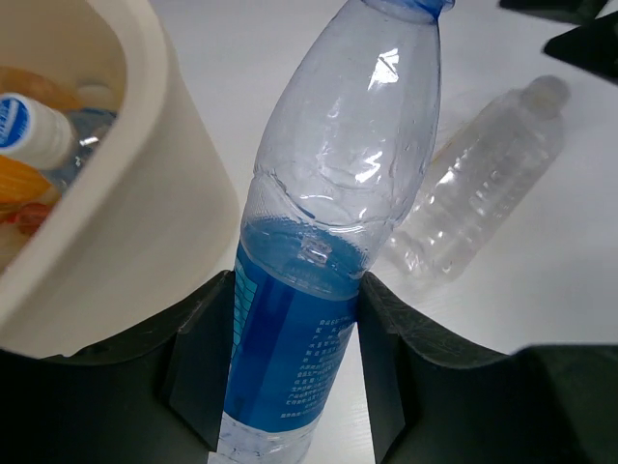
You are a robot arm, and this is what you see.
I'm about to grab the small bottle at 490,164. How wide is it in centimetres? 9.6cm.
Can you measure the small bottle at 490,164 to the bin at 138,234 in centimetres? 36.3cm.
